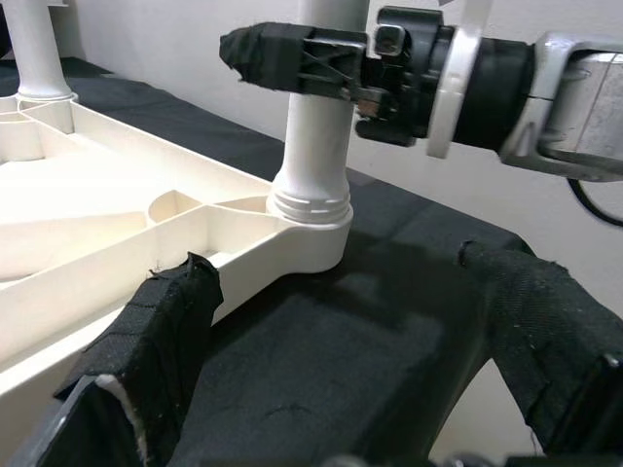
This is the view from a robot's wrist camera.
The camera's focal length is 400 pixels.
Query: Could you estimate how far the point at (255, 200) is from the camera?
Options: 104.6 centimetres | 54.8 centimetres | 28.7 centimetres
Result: 28.7 centimetres
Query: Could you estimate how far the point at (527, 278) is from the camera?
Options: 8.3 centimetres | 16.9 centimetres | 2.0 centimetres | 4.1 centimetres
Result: 8.3 centimetres
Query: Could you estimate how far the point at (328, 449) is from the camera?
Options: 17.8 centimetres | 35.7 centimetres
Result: 17.8 centimetres
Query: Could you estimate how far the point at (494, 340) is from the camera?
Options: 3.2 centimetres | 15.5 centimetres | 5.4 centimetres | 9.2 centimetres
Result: 9.2 centimetres
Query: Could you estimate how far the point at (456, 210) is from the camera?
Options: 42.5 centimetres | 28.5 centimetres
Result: 42.5 centimetres
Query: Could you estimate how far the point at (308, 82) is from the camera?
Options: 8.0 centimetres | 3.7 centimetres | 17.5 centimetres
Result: 17.5 centimetres
